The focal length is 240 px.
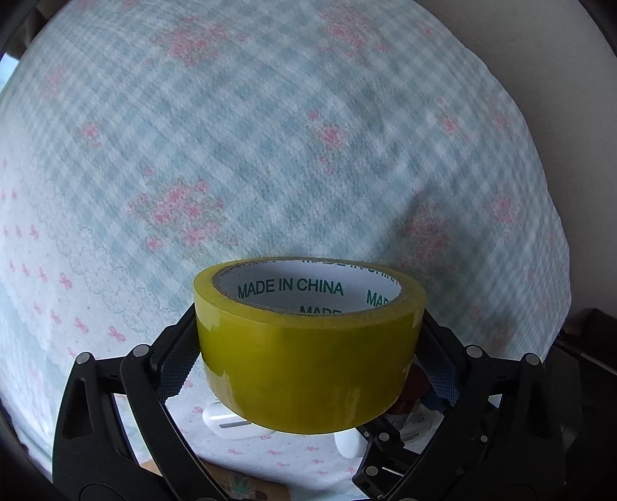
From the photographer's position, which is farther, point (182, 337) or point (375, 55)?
point (375, 55)

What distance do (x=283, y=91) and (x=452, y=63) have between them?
0.16 m

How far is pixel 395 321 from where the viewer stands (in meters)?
0.07

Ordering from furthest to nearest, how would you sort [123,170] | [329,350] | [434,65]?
1. [434,65]
2. [123,170]
3. [329,350]

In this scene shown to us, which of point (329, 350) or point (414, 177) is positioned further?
point (414, 177)

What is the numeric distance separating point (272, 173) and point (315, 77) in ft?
0.22

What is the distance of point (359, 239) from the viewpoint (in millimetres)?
143

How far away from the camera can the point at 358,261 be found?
14.5 centimetres

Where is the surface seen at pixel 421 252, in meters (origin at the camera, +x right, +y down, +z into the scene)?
(0.079, 0.012, 0.153)

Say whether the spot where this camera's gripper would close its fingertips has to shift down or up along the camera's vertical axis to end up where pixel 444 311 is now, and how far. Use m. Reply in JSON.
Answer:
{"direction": "down", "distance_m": 0.027}

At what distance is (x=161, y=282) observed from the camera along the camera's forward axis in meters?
0.13

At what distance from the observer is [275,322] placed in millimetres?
62

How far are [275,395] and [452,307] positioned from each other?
0.547ft

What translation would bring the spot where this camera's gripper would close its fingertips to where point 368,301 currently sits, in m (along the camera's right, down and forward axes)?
(0.032, 0.001, -0.008)

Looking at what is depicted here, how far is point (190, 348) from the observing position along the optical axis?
8.4 cm

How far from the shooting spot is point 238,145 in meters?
0.12

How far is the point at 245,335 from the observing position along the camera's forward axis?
63mm

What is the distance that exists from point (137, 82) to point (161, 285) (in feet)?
0.45

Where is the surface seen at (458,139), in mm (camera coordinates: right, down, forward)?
(115, -74, 146)

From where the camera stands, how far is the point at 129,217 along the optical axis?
116 millimetres

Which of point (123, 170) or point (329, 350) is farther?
point (123, 170)

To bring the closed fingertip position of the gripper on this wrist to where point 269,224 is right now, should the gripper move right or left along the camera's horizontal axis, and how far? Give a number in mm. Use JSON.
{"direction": "left", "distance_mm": 22}

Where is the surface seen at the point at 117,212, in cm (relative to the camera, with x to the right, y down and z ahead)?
(-12.1, -1.5, 11.4)

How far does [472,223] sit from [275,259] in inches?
6.01

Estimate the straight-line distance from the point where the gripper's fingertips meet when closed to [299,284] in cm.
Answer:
1.0

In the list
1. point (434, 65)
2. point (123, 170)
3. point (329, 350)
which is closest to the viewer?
point (329, 350)

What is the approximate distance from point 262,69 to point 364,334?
0.15m
